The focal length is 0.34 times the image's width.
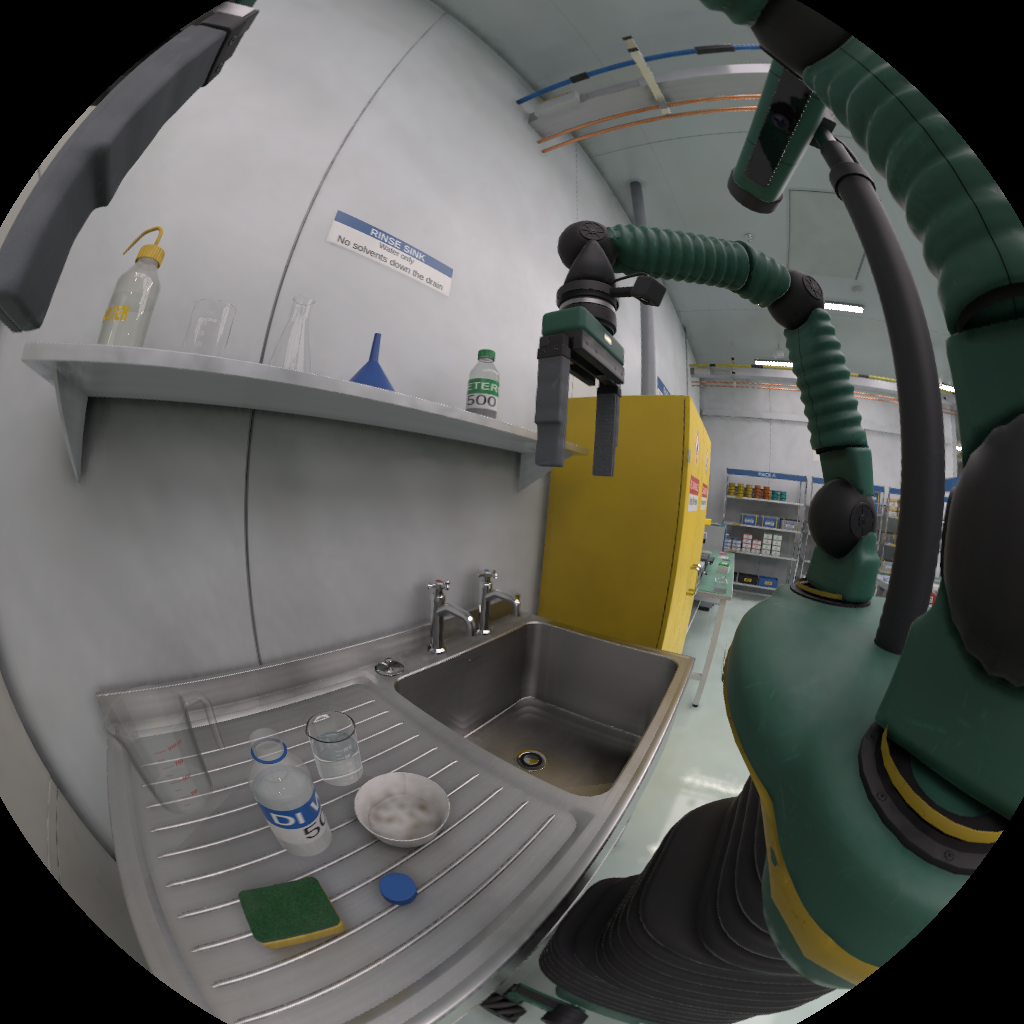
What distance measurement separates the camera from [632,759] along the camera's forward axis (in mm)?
460

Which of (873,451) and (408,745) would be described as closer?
(408,745)

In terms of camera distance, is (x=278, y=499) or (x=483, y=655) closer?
(x=278, y=499)

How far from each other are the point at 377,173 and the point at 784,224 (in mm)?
2773

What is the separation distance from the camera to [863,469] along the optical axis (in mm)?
281

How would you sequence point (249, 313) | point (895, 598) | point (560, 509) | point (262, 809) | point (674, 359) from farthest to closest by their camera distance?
point (674, 359) → point (560, 509) → point (249, 313) → point (262, 809) → point (895, 598)

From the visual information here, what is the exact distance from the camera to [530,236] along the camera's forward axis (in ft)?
3.353

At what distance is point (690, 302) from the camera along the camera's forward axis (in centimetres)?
295.2

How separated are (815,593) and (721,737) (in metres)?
1.882

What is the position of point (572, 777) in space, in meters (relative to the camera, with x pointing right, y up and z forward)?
(0.153, -0.670, 0.707)

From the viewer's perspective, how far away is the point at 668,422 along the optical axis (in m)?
0.990

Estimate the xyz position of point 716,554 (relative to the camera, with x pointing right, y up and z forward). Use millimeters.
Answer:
(2133, -443, 3244)

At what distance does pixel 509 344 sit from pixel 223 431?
2.739 feet

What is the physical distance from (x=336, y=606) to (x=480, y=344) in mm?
763

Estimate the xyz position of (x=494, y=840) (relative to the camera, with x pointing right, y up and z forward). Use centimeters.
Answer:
(-2.2, -41.0, 30.5)

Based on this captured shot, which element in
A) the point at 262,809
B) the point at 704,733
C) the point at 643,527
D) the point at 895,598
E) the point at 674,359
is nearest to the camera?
the point at 895,598

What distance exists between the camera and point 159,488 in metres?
0.354

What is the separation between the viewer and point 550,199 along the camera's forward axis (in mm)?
1094

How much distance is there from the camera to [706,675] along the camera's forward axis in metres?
1.833

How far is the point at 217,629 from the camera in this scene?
0.444 m

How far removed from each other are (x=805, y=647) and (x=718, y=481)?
18.031 ft

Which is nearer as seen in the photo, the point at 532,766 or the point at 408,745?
the point at 408,745

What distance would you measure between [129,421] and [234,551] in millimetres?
292
